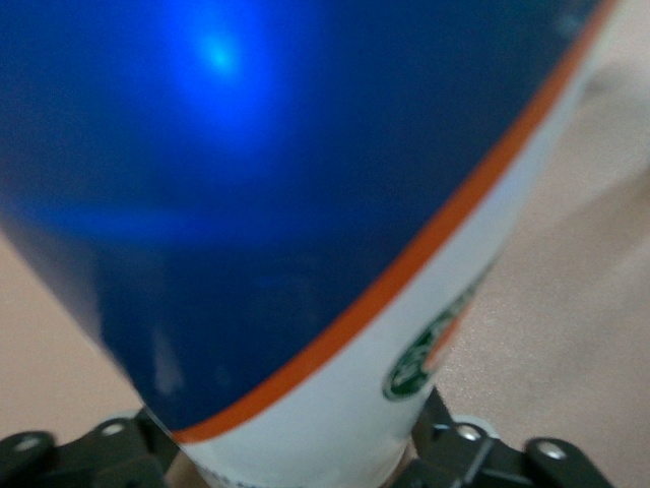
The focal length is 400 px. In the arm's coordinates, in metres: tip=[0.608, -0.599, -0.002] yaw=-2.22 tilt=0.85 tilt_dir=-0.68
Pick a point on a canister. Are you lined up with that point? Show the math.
Canister: pixel (304, 204)
Where the gripper would land, going straight down: (303, 397)
Offset right in the picture ≈ 0.004 m
Offset up in the picture ≈ -0.005 m (measured parallel to the ground, though from here the point appears above the landing spot)
Picture right, in the arm's axes = (cos(yaw), sin(yaw)) = (cos(-2.22), sin(-2.22)) = (-0.605, -0.797)
Picture up, in the arm's axes = (-sin(yaw), cos(yaw)) = (0.797, -0.605)
Move = offset right * picture right + offset up * picture up = 0.004 * (-0.605, -0.797) + (-0.005) * (0.797, -0.605) = (-0.006, 0.000) m
New position = tip + move = (0.608, -0.599) + (-0.006, 0.000) = (0.602, -0.599) m
Distance to move = sqrt((-0.006)^2 + 0.000^2) = 0.006 m
Lined up (within 0.02 m)? 0.006 < 0.02, so yes
